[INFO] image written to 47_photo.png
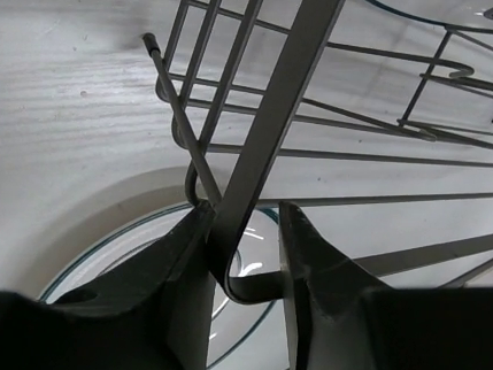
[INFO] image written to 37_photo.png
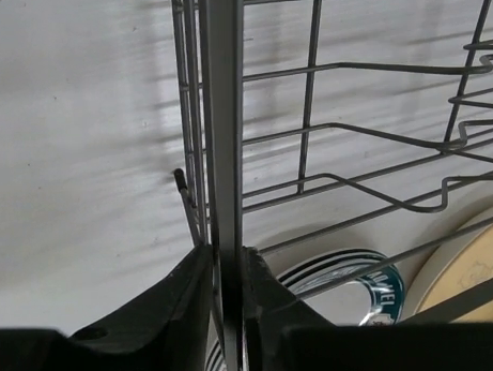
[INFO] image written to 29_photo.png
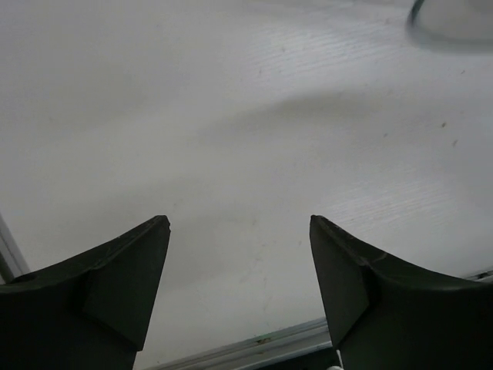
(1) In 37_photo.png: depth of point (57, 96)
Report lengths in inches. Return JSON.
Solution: {"answer_in": 6.8}
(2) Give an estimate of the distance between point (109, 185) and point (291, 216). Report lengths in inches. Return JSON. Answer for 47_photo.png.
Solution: {"answer_in": 5.1}
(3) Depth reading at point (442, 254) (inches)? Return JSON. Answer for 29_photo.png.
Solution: {"answer_in": 15.5}
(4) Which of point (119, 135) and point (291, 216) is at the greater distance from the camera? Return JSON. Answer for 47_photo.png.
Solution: {"answer": "point (119, 135)"}
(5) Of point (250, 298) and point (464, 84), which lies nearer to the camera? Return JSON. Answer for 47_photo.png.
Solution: {"answer": "point (250, 298)"}
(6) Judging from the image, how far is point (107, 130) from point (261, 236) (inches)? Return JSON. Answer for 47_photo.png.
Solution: {"answer_in": 5.4}
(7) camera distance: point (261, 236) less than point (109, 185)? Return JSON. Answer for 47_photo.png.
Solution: {"answer": false}
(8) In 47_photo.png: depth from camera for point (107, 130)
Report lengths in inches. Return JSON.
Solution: {"answer_in": 8.1}
